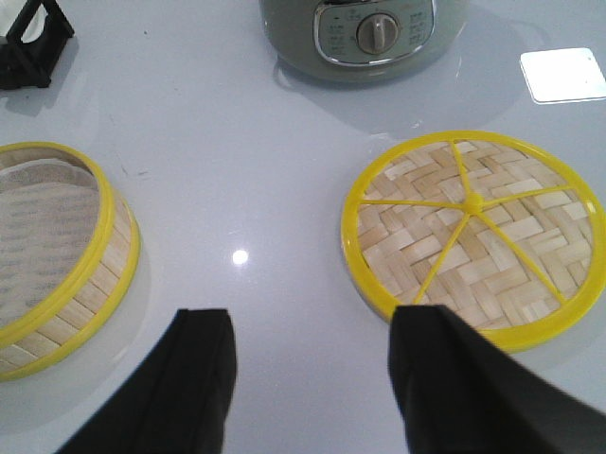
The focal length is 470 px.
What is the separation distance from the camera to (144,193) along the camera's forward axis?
1.637ft

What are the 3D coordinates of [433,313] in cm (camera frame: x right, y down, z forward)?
(3.0, 2.2, 10.6)

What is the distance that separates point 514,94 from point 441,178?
0.17 meters

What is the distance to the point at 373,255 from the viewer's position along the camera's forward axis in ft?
1.31

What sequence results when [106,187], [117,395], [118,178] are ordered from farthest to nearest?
[118,178] → [106,187] → [117,395]

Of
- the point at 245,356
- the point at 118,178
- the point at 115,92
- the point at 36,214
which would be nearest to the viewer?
the point at 245,356

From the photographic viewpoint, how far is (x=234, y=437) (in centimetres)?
35.3

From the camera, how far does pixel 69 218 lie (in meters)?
0.45

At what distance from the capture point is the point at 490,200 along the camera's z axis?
392mm

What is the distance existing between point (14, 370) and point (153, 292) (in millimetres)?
123

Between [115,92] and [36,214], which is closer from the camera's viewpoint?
[36,214]

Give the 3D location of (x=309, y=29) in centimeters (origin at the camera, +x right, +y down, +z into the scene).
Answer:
(1.0, -19.2, 48.2)

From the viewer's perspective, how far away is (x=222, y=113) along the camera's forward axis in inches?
21.83

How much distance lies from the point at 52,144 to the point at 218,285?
21.8 cm

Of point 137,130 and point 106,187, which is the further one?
point 137,130

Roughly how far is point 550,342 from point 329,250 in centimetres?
19.2

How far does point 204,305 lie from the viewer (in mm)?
418

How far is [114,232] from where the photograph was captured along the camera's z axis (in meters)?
0.41

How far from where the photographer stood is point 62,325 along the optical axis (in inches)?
15.01

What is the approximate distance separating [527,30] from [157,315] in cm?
52.9

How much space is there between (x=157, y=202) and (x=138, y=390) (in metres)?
0.43

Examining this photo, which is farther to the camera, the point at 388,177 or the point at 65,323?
the point at 388,177

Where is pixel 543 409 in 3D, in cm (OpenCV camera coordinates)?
(3.6, 2.9, 7.0)
